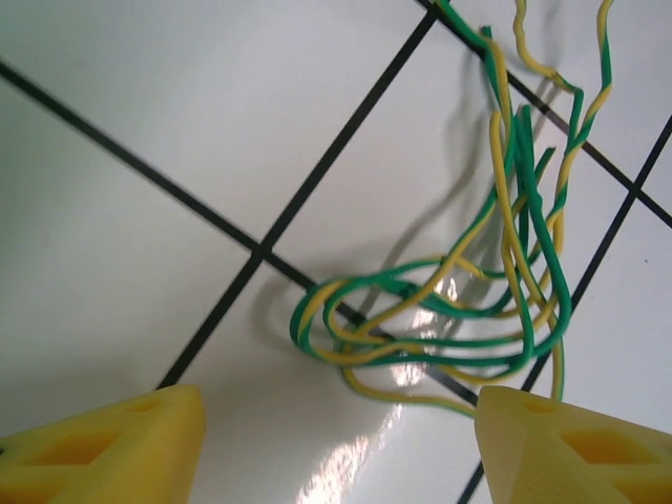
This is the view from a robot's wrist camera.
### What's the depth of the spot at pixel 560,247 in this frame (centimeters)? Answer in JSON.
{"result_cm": 14.5}

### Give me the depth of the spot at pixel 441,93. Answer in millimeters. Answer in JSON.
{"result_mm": 139}

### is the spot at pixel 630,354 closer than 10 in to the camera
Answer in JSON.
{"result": true}

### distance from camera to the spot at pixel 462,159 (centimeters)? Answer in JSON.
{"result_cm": 13.9}

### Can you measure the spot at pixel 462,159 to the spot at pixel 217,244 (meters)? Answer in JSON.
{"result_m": 0.084}

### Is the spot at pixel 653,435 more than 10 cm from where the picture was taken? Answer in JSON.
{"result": false}

